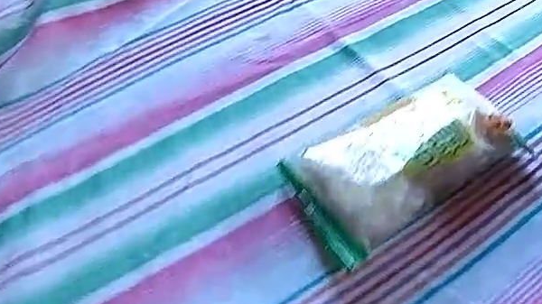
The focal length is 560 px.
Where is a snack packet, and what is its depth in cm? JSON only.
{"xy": [368, 181], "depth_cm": 21.0}
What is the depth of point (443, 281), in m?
0.204
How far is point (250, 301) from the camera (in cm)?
20.8
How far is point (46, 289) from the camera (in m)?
0.219
